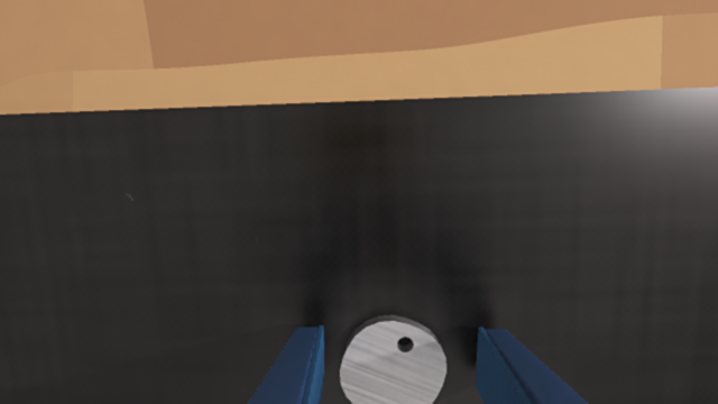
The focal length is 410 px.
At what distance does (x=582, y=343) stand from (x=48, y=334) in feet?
0.433

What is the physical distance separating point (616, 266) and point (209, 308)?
9.9 centimetres

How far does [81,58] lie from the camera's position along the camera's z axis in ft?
0.302

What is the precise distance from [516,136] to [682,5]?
45 millimetres

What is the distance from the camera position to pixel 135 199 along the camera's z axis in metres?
0.096

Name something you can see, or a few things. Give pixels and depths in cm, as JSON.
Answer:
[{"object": "key", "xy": [392, 363], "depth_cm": 9.9}]

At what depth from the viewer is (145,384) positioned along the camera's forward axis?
0.338 feet

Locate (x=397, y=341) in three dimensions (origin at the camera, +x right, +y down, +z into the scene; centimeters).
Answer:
(1.0, 3.5, 10.1)

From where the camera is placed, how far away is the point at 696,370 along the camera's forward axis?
0.337ft

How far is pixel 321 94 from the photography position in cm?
9.3

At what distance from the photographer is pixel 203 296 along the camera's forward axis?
0.100 m

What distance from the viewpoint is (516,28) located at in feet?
0.299

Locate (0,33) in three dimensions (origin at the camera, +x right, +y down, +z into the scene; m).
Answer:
(-0.080, -0.038, 0.091)

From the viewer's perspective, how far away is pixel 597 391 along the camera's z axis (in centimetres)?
10.3
